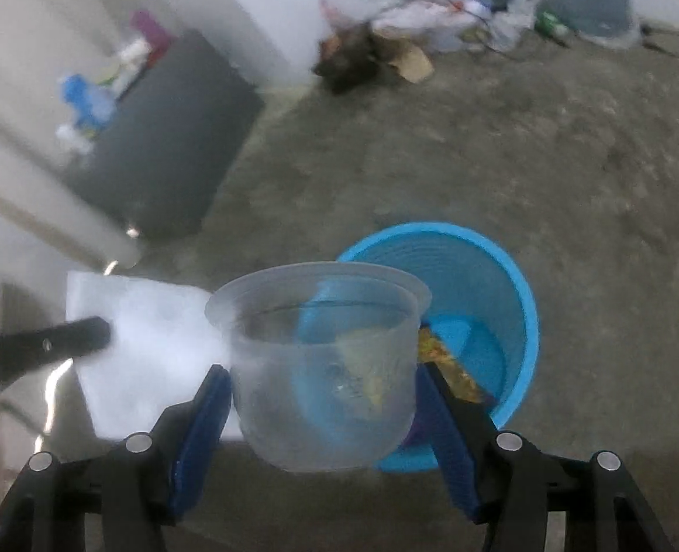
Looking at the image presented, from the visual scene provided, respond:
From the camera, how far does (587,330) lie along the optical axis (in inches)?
15.94

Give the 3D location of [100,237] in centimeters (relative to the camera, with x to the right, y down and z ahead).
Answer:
(-77.5, -13.1, 98.7)

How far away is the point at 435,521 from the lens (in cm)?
39.8

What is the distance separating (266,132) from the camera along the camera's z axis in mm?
1019

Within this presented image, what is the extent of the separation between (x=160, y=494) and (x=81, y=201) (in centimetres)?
116.2

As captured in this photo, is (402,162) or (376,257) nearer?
(376,257)

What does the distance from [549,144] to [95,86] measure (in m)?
1.024

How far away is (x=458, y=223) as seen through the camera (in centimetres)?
57.7

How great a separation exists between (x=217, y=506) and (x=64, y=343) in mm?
601

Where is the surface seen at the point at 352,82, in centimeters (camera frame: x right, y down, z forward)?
(4.1, -53.3, 89.3)

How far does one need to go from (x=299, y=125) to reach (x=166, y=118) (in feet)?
1.213

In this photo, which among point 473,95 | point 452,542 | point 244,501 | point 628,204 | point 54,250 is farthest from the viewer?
point 54,250

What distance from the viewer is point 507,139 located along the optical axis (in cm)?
60.0

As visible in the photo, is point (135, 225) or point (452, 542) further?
point (135, 225)

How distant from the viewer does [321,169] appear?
2.659 feet

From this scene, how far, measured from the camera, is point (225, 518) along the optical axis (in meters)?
0.541

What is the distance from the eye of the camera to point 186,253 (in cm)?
93.8

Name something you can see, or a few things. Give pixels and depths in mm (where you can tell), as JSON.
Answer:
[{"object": "clear plastic cup", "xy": [317, 309]}, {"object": "basket", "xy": [521, 303], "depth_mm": 290}]
